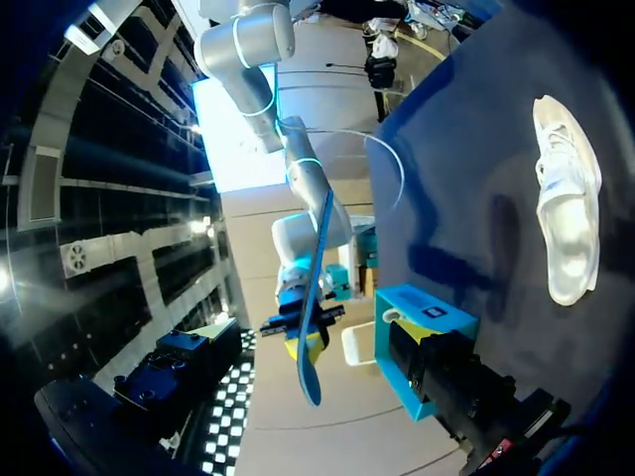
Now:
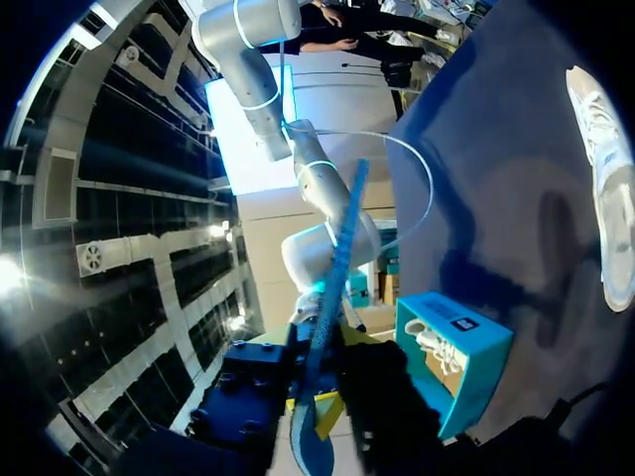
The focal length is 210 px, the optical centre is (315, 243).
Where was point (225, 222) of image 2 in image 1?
[206, 218]
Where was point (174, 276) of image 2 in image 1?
[157, 273]
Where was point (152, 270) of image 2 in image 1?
[135, 268]
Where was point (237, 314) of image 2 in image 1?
[220, 310]
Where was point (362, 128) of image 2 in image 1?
[345, 127]
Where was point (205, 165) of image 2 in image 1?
[187, 160]
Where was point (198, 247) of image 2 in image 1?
[180, 243]
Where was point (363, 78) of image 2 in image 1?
[347, 79]
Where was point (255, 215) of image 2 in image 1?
[237, 212]
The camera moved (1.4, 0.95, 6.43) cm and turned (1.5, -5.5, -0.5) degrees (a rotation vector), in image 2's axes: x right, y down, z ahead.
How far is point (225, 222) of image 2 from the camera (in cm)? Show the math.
Same point in image 1: (206, 218)
Lens distortion: too large to triangulate
Depth by eye ~ 611.7 cm
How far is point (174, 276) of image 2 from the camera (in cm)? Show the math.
Same point in image 1: (157, 273)
Lens distortion: too large to triangulate
Depth by eye ~ 392.3 cm
